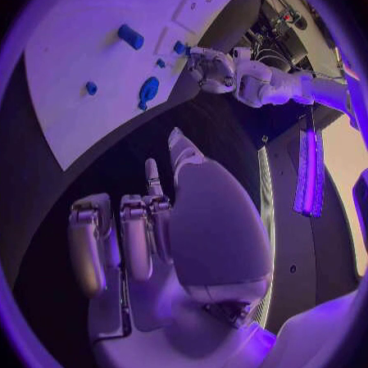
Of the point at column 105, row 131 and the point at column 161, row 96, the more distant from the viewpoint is the point at column 161, row 96.
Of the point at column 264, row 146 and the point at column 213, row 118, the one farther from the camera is the point at column 264, row 146.
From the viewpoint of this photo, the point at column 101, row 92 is 12.7 centimetres away.
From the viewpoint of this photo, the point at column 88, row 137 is 16.8 centimetres away.
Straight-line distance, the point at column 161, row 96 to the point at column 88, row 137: 25.9 centimetres.
